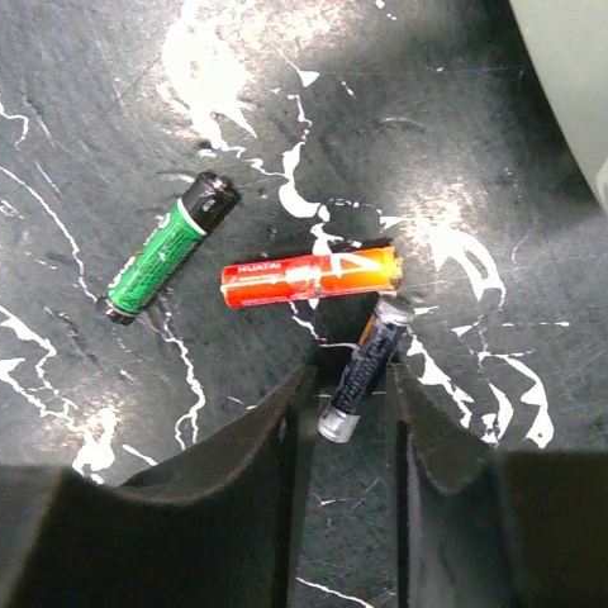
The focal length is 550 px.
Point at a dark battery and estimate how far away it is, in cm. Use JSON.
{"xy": [393, 316], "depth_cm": 13.9}
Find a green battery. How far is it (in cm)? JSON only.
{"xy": [209, 199], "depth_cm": 12.5}
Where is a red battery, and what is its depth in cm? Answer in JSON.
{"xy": [362, 271], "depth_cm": 13.2}
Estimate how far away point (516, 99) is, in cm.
13.1
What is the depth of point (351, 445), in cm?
16.2
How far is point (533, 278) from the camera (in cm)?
14.8
